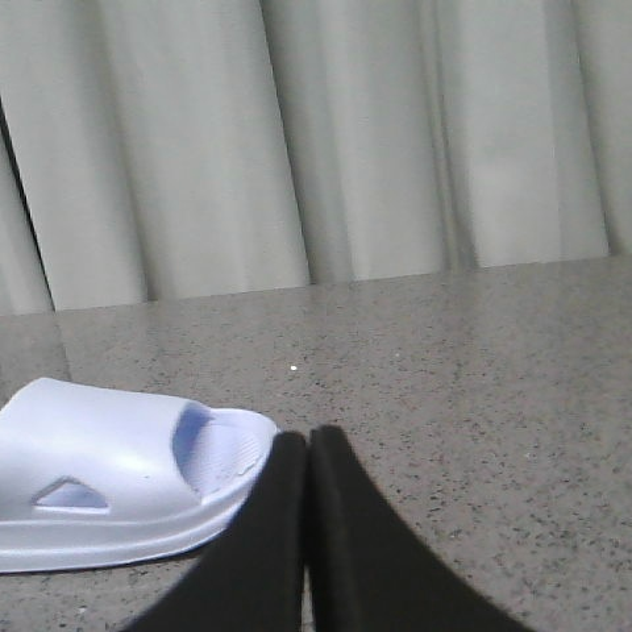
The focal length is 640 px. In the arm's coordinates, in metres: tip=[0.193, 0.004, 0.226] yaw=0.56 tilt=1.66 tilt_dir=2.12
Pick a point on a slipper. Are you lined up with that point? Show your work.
Slipper: pixel (84, 477)
Going straight down, the gripper lands: below the image
Gap right in the image ≈ -0.102 m
Gap up in the image ≈ 0.136 m
Image right, in the arm's axes = (cos(yaw), sin(yaw)) = (cos(0.56), sin(0.56)) = (0.847, 0.531)
Image up, in the arm's axes = (-sin(yaw), cos(yaw)) = (-0.531, 0.847)
Move = gap right · image right + gap up · image up = -0.102 · (0.847, 0.531) + 0.136 · (-0.531, 0.847) = (-0.159, 0.061) m
Target = tip + move = (0.193, 0.004) + (-0.159, 0.061) = (0.034, 0.065) m
Distance to move = √((-0.159)² + 0.061²) = 0.170 m
Lined up (within 0.02 m)? 0.170 ≥ 0.02, so no
